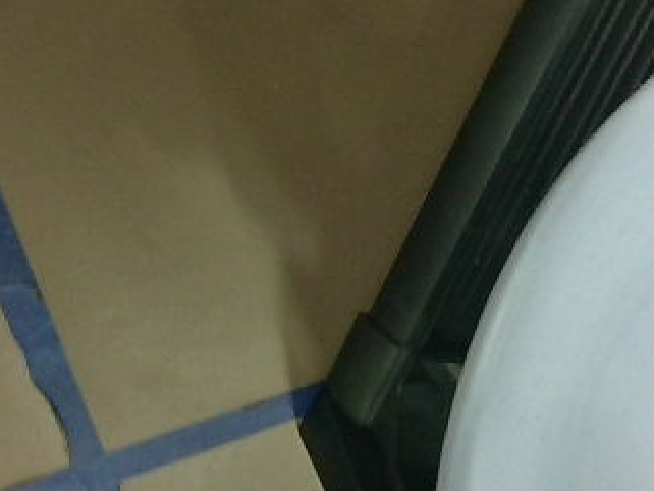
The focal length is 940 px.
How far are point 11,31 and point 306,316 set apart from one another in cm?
10.1

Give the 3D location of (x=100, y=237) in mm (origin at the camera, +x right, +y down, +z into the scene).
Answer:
(-54, -2, 230)

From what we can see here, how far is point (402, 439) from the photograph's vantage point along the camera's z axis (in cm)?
23.8

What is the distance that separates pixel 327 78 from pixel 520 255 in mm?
97

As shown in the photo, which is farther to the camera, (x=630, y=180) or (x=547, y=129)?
(x=547, y=129)

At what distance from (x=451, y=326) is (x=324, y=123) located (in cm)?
6.1

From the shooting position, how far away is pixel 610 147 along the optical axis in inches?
5.97

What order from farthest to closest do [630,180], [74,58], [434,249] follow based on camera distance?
[434,249], [74,58], [630,180]

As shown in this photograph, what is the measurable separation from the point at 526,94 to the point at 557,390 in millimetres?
85

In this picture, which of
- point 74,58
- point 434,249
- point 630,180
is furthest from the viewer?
point 434,249

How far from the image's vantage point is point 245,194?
0.235 meters

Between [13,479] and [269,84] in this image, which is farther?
[13,479]

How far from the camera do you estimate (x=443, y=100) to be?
238 millimetres

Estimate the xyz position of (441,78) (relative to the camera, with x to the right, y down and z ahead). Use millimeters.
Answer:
(29, -42, 236)

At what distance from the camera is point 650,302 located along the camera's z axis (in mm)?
176

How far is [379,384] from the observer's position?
0.240 metres

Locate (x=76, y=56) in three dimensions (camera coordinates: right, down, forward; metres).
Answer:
(-0.056, -0.043, 0.214)

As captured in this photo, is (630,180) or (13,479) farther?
(13,479)

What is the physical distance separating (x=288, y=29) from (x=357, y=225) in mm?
53

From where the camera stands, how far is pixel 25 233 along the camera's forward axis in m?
0.225

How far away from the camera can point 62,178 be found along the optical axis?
0.223 m

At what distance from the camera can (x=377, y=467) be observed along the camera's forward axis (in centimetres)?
23.4

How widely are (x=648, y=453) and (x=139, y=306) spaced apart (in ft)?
0.412
